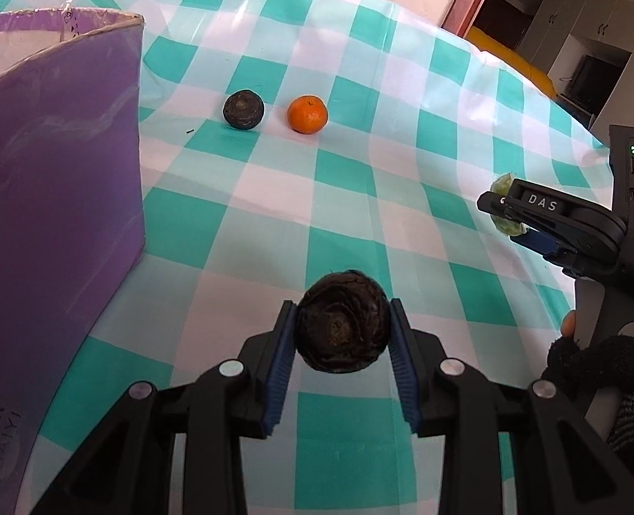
Camera distance of the desk at 395,214 (centimetres)?
Close to 25.6 centimetres.

Camera distance of point 170,374 (centimetres)?
Close to 12.1 centimetres.

Camera distance of point 256,32 (centimetres)?
Close to 29.5 centimetres.

Camera distance of point 212,308 (centimetres)?
Close to 15.1 centimetres.

Camera distance of point 117,79 (centimetres)?
Close to 7.6 centimetres.

Camera distance of point 336,435 (centimetres)?
Close to 12.5 centimetres.

Are the camera and point 152,104 more than 20 centimetres apart? Return a boolean.
True

